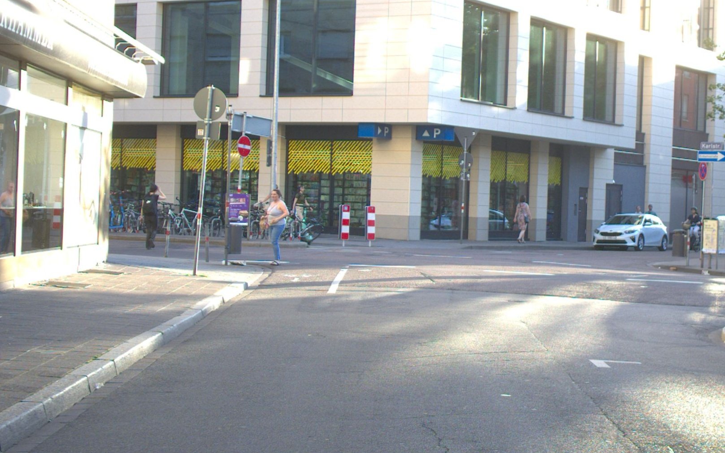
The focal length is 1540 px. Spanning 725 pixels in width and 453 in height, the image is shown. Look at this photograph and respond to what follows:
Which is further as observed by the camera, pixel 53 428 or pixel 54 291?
pixel 54 291

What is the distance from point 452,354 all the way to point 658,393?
2.69m

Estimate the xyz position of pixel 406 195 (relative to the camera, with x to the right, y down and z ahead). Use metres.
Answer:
(1.46, -1.04, 51.12)

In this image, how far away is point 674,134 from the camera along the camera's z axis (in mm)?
69029

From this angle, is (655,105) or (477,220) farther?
(655,105)

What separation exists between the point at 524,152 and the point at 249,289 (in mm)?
35173

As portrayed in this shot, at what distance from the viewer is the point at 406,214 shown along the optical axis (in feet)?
168

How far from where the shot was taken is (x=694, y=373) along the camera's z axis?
14.0 meters

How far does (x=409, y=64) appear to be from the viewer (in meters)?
49.6

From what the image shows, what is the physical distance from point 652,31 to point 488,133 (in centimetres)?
1566

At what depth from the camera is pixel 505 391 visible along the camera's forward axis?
1191 centimetres

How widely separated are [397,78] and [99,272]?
85.1 ft

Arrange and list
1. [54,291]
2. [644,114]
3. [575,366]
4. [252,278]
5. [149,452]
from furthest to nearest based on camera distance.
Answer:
[644,114] → [252,278] → [54,291] → [575,366] → [149,452]

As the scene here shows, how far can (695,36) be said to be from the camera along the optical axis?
71.2m

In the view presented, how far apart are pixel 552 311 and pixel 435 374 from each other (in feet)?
27.8

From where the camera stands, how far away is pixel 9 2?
1705cm

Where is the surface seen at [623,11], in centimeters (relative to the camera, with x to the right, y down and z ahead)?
(1030, -843, 6054)

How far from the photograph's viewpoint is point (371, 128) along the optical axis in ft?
165

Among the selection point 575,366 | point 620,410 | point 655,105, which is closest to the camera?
point 620,410

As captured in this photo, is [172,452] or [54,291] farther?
[54,291]

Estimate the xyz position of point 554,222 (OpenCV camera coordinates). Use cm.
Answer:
(739, -18, 5921)

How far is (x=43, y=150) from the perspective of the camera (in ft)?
78.6

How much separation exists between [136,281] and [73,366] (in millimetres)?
10958
